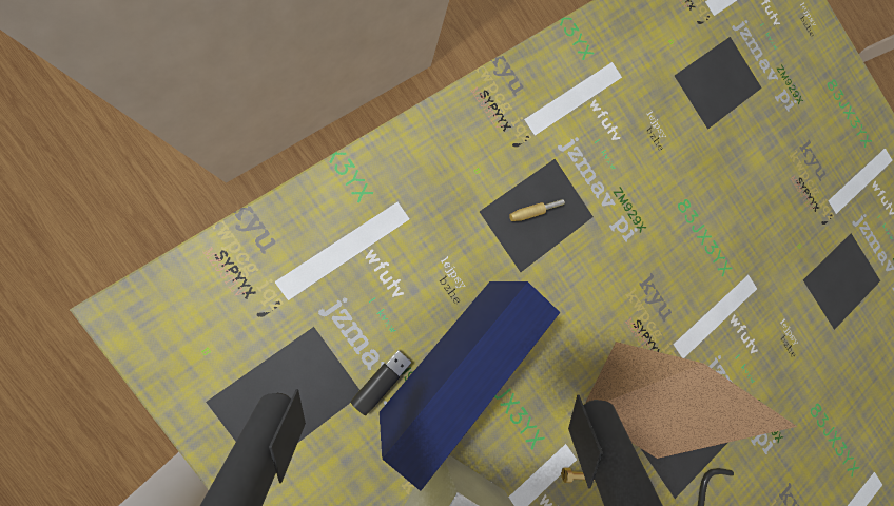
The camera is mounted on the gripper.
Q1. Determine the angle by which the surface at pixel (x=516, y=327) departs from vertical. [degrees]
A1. approx. 90 degrees

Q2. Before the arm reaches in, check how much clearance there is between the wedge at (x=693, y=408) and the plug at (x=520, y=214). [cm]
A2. approx. 11.3 cm

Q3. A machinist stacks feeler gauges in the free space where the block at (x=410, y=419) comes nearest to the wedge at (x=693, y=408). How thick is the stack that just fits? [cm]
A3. approx. 8.5 cm

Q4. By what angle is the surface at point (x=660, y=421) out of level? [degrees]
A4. approx. 52 degrees

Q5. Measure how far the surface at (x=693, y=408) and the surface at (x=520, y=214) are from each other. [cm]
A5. approx. 16.7 cm

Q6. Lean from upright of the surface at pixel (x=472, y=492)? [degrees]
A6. approx. 0 degrees

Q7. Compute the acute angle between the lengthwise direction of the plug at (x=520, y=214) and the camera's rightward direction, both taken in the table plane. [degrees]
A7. approx. 18 degrees

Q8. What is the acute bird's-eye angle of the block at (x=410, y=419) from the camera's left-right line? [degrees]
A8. approx. 48 degrees

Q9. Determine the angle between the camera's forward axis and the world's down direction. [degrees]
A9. approx. 13 degrees

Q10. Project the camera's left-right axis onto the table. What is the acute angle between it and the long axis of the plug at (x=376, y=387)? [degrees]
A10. approx. 47 degrees

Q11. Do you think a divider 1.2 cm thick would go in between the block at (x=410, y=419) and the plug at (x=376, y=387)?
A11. no

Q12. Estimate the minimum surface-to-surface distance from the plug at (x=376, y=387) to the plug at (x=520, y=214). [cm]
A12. approx. 12.1 cm

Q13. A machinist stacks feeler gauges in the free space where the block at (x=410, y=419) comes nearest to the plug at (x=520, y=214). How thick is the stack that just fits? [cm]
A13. approx. 4.7 cm

